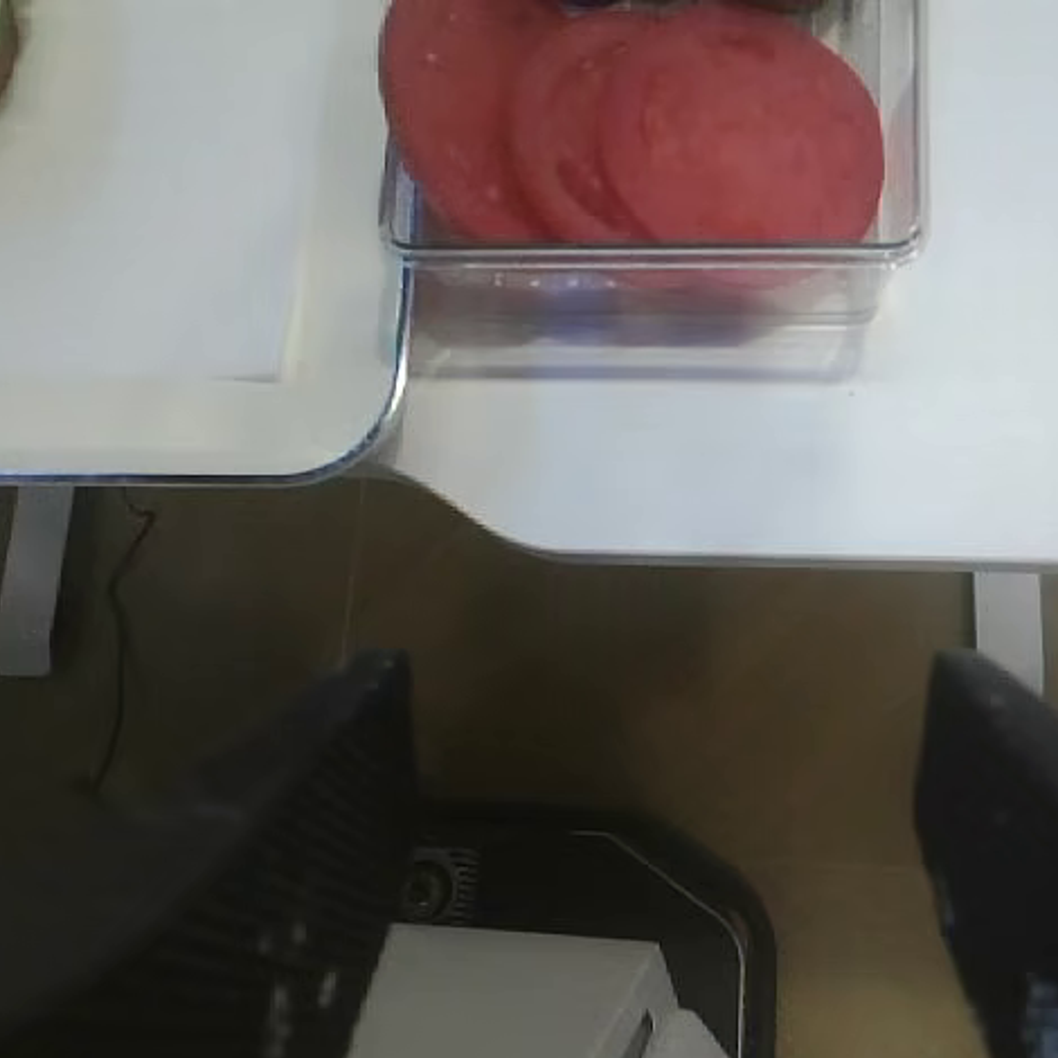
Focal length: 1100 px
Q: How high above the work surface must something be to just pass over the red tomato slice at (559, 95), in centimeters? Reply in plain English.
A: It reaches 4.0 centimeters.
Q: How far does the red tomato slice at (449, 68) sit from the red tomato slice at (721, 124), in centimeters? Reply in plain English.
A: It comes to 7.1 centimeters.
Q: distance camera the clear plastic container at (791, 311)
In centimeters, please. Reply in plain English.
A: I'd estimate 30.3 centimeters.
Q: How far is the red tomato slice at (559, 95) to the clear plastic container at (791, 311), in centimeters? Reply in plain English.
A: Close to 8.3 centimeters.
